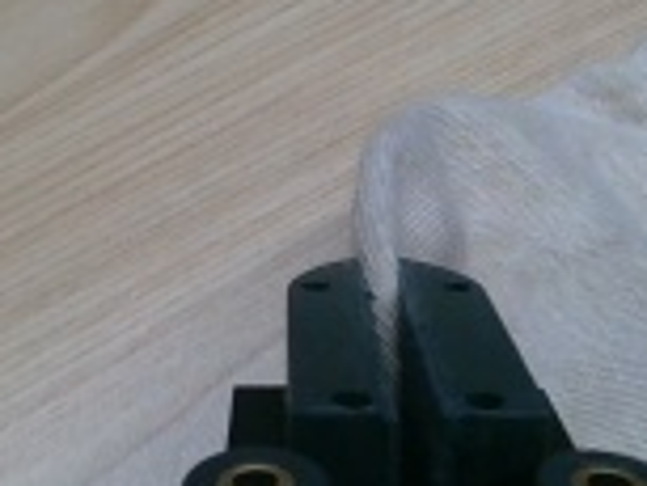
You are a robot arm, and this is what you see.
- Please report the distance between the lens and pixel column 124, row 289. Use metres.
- 0.163 m
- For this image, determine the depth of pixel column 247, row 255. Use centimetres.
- 16.8 cm
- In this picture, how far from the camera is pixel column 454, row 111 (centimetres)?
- 16.3 cm
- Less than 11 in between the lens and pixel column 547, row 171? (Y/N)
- Y
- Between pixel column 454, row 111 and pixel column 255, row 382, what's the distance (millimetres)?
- 58 mm
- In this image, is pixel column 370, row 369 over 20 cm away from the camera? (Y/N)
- N
